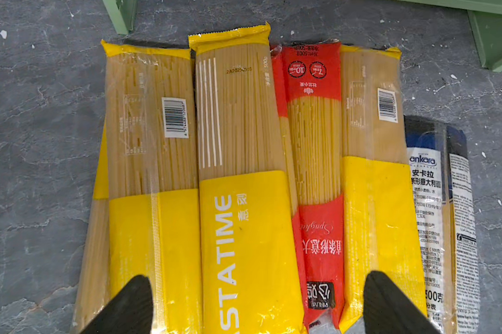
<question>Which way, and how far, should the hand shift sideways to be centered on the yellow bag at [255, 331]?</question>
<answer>Left 0.3 centimetres.</answer>
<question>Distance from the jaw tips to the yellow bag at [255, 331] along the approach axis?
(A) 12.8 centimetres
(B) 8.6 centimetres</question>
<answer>(B) 8.6 centimetres</answer>
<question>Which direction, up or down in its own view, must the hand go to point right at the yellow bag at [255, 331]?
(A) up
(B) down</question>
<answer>(B) down</answer>
